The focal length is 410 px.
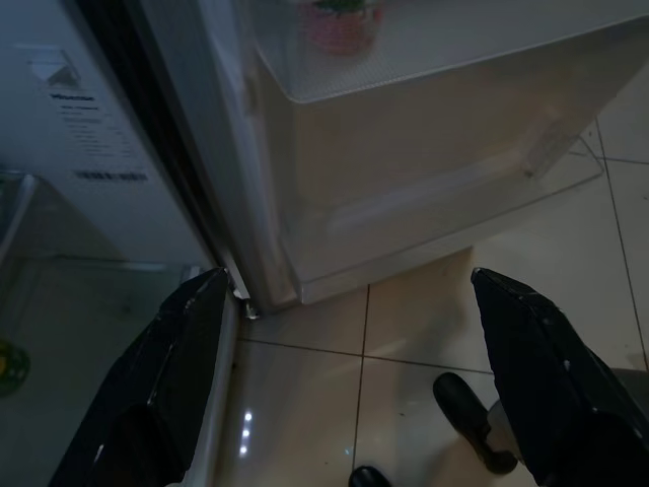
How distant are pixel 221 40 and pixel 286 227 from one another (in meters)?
0.307

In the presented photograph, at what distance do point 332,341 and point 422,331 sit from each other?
19.8 cm

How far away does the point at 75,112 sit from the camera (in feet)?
1.086

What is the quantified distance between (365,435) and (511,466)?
0.274m

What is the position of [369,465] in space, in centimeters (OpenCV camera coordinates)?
(7.8, 42.9, 78.5)

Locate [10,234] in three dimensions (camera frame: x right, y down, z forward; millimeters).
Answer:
(-362, -8, 464)

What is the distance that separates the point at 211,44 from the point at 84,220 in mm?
306

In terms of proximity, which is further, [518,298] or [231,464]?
[231,464]

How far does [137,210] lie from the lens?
0.466m

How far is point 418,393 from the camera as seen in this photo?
84.5 centimetres

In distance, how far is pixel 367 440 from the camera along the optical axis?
2.640 ft

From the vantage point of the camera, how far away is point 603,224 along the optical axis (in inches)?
40.83

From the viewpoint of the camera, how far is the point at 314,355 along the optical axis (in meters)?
0.868

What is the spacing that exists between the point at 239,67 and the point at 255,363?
2.248ft

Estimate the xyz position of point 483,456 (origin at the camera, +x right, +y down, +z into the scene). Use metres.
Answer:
(0.292, 0.406, 0.773)

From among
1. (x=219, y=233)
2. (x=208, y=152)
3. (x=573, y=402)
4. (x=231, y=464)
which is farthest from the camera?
(x=231, y=464)

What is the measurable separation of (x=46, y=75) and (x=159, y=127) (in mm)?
87

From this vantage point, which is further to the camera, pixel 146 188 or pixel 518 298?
pixel 146 188

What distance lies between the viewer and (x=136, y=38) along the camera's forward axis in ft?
0.940

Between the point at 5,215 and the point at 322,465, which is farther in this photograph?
the point at 322,465

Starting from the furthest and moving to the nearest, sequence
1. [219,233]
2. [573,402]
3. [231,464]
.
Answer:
[231,464], [219,233], [573,402]

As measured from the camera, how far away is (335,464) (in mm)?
786

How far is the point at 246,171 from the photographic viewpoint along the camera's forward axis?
41.9cm
